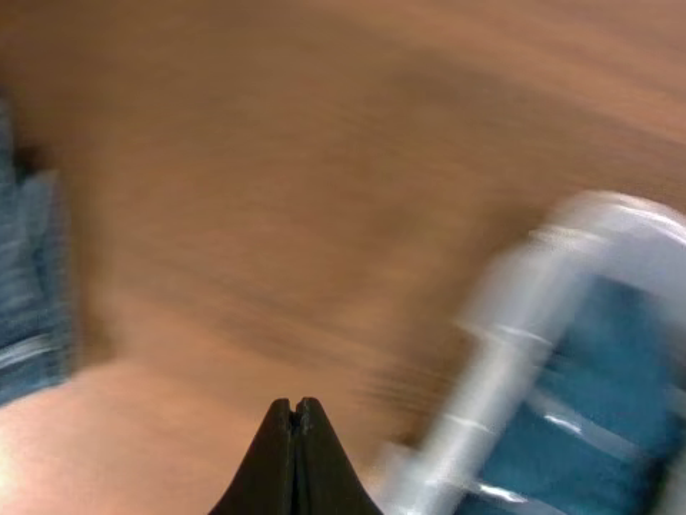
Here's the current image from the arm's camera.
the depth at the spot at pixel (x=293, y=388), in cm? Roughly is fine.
36 centimetres
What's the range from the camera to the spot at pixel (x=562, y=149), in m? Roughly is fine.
0.40 metres
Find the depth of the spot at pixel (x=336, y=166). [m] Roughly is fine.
0.38 metres
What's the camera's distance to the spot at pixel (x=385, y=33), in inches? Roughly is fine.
15 inches
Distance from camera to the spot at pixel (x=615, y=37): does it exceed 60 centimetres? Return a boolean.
false
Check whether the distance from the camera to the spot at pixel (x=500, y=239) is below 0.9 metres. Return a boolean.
true
